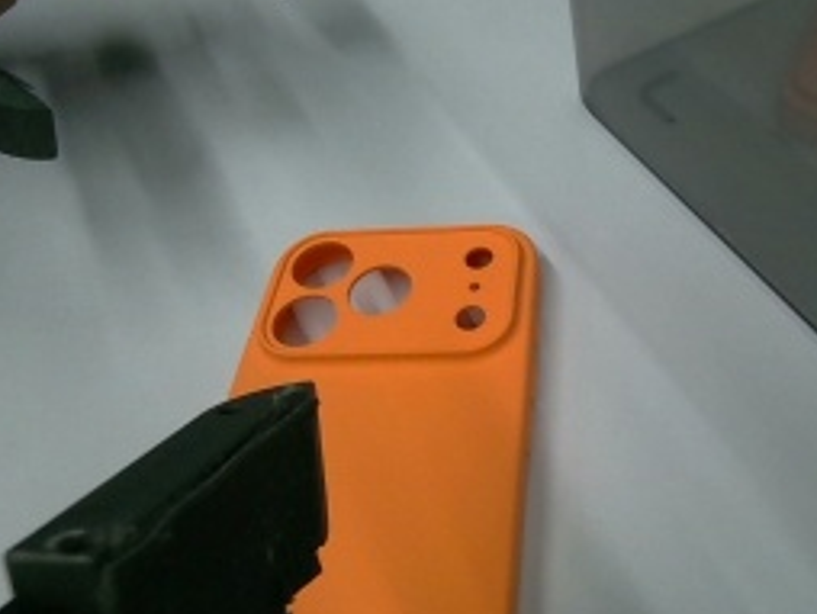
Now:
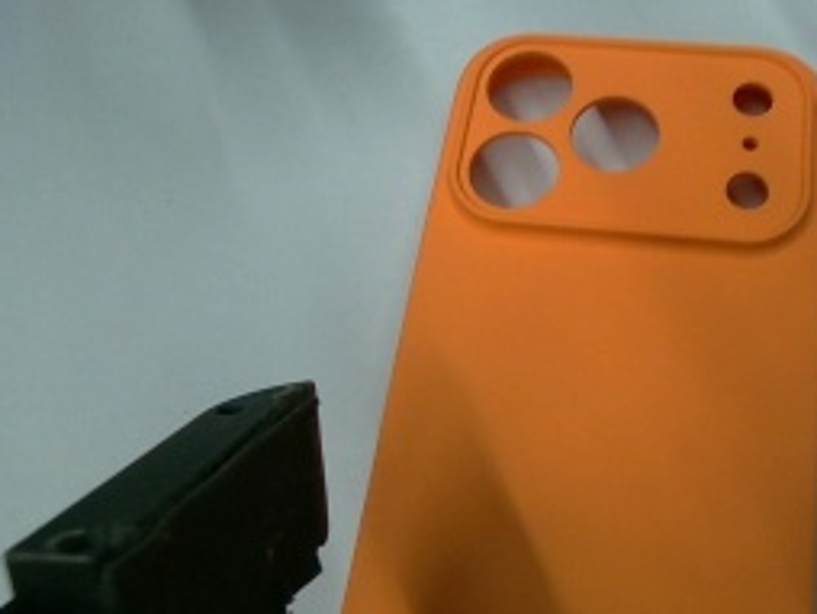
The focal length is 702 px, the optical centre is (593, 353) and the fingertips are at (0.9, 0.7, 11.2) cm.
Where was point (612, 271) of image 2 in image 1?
[373, 382]
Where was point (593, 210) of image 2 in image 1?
[360, 341]
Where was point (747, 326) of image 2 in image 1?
[468, 409]
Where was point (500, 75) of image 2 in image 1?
[305, 260]
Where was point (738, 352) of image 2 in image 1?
[460, 427]
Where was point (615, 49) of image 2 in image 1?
[385, 235]
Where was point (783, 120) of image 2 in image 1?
[499, 269]
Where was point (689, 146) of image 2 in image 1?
[432, 292]
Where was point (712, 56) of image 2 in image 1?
[451, 233]
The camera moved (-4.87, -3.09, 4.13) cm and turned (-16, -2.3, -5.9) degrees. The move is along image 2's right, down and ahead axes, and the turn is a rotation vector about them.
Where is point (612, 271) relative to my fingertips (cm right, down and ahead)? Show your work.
In image 1: (373, 382)
Lens distortion: small
Without the rotation = (373, 382) rotated by (16, 2.3, 5.9) degrees = (406, 162)
Disparity in x = 406 - 612 = -206 px
Pixels from centre = 406 - 593 = -187 px
Depth = (focal length · move right - pixels from centre · move ahead) / disparity = (702 · (-4.87) - (-187) · 4.13) / (-206) = (-3418.74 - (-772.31)) / (-206) = -2646.43 / (-206) = 12.8 cm
Right of the camera = (x - centre x) · depth / focal length = (612 - 593) · 12.8 / 702 = 0.3 cm
Down from the camera = (y - centre y) · depth / focal length = (271 - 353) · 12.8 / 702 = -1.5 cm
Offset = (right, down, depth) - fingertips = (0.3, -1.5, 12.8) - (0.9, 0.7, 11.2) = (-0.6, -2.2, 1.6) cm
Would closing now pinch that exact spot? no
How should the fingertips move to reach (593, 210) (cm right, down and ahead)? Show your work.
In image 1: (360, 341)
Lens distortion: small
Without the rotation = (360, 341) rotated by (16, 2.3, 5.9) degrees = (393, 116)
Disparity in x = 393 - 593 = -200 px
Pixels from centre = 393 - 593 = -200 px
Depth = (focal length · move right - pixels from centre · move ahead) / disparity = (702 · (-4.87) - (-200) · 4.13) / (-200) = (-3418.74 - (-826)) / (-200) = -2592.74 / (-200) = 13.0 cm
Right of the camera = (x - centre x) · depth / focal length = (593 - 593) · 13.0 / 702 = 0.0 cm
Down from the camera = (y - centre y) · depth / focal length = (210 - 353) · 13.0 / 702 = -2.6 cm
Offset = (right, down, depth) - fingertips = (0.0, -2.6, 13.0) - (0.9, 0.7, 11.2) = (-0.9, -3.3, 1.8) cm
Would closing now pinch that exact spot? no
